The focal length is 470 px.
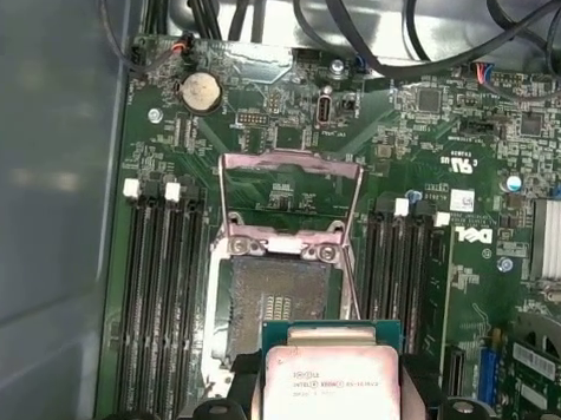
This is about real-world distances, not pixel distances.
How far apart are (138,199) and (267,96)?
0.285ft

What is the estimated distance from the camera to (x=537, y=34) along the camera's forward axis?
24.9cm

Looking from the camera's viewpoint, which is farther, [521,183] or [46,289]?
[521,183]

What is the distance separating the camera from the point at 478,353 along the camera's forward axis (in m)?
0.25

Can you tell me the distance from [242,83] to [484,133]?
136 mm

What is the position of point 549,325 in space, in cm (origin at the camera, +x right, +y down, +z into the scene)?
(11.9, 5.1, 20.0)

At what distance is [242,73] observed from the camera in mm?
253

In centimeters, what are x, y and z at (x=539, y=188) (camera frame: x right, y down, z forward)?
(14.4, -1.2, 25.0)

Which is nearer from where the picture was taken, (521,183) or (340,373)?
(340,373)

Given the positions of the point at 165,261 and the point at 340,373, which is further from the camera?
the point at 165,261

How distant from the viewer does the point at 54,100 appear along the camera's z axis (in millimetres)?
186

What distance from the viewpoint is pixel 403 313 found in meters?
0.25

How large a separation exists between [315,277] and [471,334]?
92mm

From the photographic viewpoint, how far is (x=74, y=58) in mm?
198

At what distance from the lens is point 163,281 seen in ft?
0.83

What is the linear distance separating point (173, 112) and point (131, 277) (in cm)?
9.0

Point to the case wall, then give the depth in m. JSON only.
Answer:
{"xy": [36, 116], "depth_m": 0.174}

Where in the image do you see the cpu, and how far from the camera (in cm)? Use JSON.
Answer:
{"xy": [328, 399], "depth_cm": 14.6}

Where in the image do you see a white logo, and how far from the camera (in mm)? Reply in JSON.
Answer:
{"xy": [473, 236], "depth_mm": 251}

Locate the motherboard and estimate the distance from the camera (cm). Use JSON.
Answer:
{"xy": [483, 139], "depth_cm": 25.1}

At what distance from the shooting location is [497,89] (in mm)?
236
